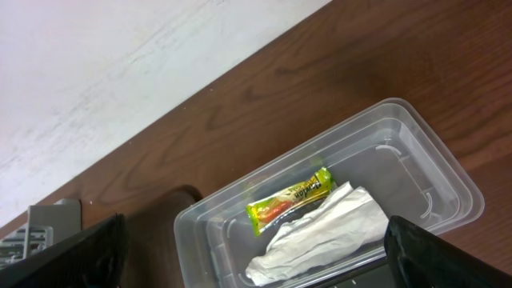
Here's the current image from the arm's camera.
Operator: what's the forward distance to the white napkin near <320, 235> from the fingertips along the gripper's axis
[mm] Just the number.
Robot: 179
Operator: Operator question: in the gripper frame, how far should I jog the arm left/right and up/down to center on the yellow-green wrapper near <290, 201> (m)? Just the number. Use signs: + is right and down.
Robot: 0.048, 0.151
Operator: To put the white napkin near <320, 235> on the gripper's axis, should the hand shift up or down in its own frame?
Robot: down
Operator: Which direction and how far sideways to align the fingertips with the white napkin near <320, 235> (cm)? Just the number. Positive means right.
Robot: 8.3
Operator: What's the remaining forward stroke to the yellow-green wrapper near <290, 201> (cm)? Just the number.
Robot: 22.1
